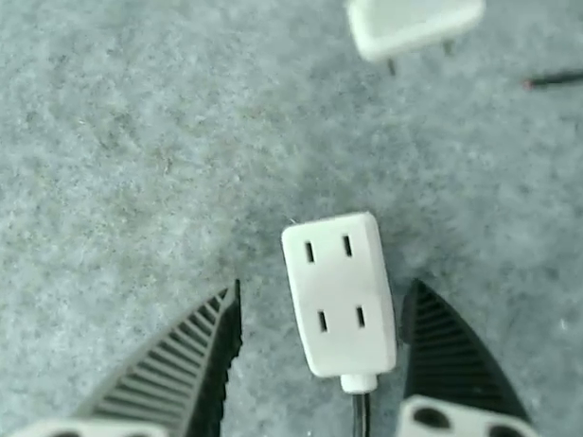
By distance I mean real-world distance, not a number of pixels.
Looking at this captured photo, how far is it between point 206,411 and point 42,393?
0.108 m

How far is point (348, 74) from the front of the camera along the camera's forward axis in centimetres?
14.5

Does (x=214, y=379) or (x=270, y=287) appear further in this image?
(x=270, y=287)

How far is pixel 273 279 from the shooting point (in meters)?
0.143

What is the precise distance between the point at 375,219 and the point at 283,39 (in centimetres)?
7.1

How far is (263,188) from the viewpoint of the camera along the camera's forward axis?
0.485ft

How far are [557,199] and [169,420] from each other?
0.122m

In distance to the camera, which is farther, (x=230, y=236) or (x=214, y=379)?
(x=230, y=236)

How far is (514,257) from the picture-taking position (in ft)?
0.431

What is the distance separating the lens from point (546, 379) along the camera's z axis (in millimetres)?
127

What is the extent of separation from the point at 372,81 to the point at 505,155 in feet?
0.157

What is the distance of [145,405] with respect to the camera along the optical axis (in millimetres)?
79

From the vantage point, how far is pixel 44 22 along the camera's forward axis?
0.549 ft

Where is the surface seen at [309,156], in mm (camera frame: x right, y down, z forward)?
(6, -21, 146)

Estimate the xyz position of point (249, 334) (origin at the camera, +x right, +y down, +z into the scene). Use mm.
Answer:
(-14, 38, 143)

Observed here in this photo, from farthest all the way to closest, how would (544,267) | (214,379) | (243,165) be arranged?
(243,165), (544,267), (214,379)

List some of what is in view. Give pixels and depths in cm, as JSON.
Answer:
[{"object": "socket block", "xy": [334, 276], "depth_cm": 13.3}, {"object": "grey worktop", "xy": [109, 134], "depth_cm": 16.0}]

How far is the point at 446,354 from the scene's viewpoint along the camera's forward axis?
0.091 metres
